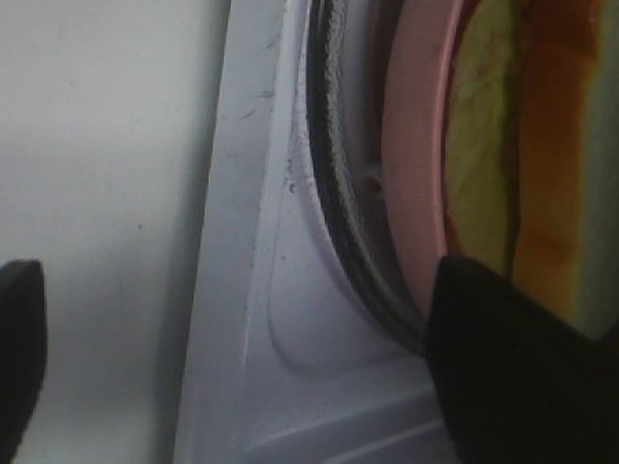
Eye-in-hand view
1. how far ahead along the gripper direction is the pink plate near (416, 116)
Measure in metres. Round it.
Around 0.08 m
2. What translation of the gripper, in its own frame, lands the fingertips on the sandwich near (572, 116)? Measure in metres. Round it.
0.10 m to the right, 0.00 m up and 0.09 m forward
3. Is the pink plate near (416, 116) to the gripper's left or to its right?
Right
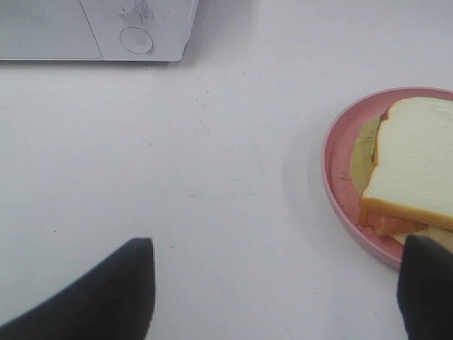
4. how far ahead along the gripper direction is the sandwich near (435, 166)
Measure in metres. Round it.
Around 0.24 m
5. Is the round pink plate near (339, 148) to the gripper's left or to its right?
Right
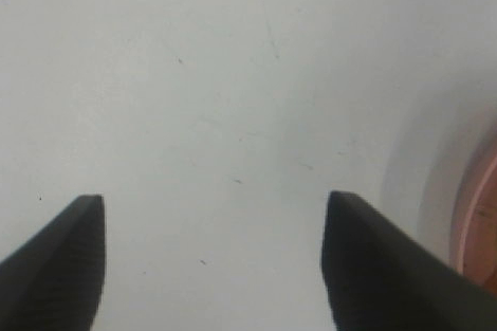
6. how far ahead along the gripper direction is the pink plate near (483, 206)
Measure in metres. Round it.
Around 0.17 m
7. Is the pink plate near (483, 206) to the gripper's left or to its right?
Right
